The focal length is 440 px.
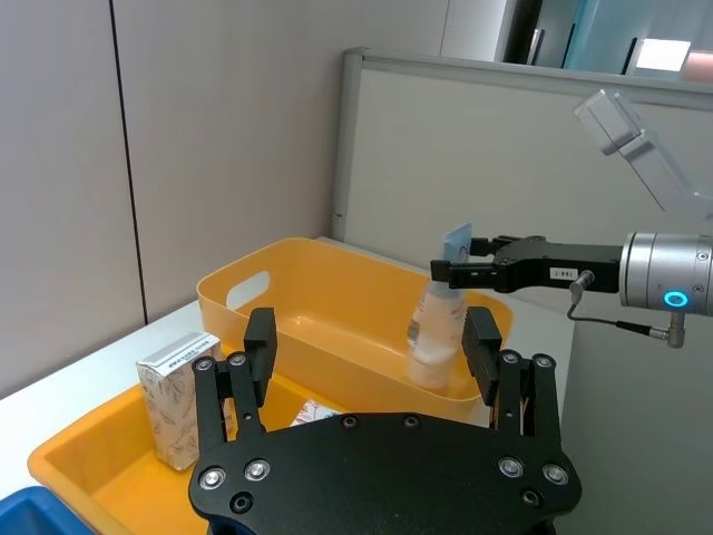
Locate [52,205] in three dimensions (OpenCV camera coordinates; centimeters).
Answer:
(-25.8, -5.4, 37.1)

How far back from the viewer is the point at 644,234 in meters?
0.309

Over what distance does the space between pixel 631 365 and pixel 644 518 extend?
276mm

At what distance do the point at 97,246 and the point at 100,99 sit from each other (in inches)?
5.42

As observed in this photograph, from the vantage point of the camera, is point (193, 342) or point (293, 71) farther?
point (293, 71)

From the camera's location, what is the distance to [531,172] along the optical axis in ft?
2.026

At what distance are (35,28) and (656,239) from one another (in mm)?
474

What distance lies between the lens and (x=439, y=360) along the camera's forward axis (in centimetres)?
42.2

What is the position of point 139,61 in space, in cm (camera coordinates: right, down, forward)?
(-19.9, -19.1, 40.2)

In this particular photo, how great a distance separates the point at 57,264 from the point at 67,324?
0.231 feet

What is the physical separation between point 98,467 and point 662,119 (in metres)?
0.681

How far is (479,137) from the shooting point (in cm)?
63.7

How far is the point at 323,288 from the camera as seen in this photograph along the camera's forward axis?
570 mm

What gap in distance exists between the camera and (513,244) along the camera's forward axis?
378 millimetres

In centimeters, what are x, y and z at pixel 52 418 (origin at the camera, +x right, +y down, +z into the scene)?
(-27.2, 13.5, 39.0)

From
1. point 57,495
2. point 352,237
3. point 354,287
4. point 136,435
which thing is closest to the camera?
point 57,495

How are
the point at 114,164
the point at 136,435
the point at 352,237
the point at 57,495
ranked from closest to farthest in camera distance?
the point at 57,495, the point at 136,435, the point at 114,164, the point at 352,237

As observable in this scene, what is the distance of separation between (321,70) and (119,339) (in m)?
0.454

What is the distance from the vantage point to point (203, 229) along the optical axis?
55.4cm

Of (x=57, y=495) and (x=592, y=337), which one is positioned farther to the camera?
(x=592, y=337)

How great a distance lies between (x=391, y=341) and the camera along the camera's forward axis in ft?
1.785

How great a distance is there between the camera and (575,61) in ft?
6.020

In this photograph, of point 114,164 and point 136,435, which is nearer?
point 136,435
